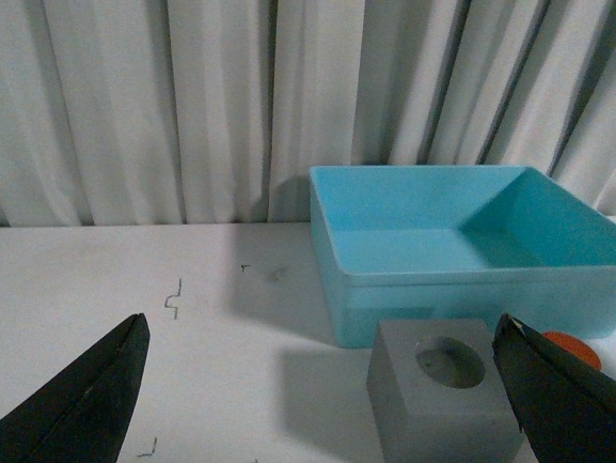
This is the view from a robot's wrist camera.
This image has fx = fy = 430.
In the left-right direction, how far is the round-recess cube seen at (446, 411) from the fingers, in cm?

right 10

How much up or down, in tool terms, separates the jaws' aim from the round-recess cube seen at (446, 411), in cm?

down 17

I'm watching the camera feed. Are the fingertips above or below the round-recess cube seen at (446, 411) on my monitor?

above

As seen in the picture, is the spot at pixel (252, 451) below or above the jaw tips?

below

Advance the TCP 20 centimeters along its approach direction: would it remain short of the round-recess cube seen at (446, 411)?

no

